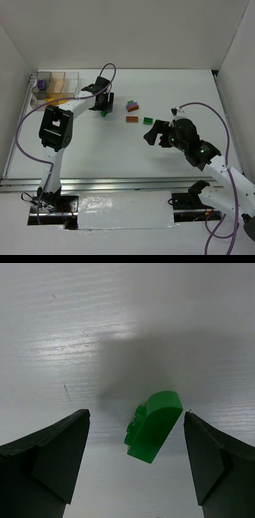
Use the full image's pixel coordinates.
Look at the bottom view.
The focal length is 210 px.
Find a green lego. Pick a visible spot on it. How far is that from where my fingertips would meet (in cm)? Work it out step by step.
Where the fingertips would meet: at (135, 415), depth ≈ 14.9 cm
Green lego: at (154, 425), depth ≈ 13.8 cm
Forward = object depth − fingertip depth = 13.8 − 14.9 = -1.1 cm
Right of the fingertips ≈ 1.3 cm
Down from the fingertips ≈ 0.5 cm
Distance = √(forward² + right² + down²) = √((-1.1)² + 1.3² + 0.5²) = 1.8 cm
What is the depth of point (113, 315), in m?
0.146
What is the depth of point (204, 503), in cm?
9.8
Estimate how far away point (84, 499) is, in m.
0.202
